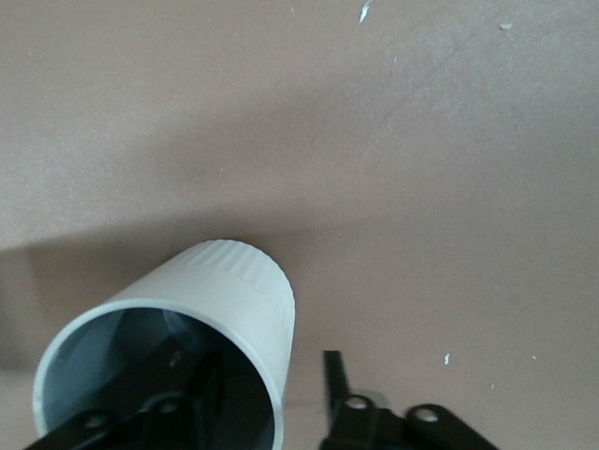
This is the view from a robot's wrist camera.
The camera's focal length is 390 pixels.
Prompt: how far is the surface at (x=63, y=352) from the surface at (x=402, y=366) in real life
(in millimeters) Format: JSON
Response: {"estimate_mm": 172}

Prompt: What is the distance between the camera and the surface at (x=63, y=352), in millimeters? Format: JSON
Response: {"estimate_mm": 130}

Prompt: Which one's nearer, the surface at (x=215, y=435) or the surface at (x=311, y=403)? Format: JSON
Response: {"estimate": "surface at (x=215, y=435)"}

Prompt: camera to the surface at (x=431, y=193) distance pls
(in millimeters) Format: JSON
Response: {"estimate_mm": 205}

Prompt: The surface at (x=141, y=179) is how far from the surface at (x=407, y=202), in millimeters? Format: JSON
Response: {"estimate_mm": 142}

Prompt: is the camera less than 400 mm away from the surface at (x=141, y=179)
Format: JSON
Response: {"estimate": true}

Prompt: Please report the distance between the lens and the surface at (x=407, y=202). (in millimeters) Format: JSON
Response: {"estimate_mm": 207}

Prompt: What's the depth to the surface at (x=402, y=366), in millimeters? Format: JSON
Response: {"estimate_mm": 223}

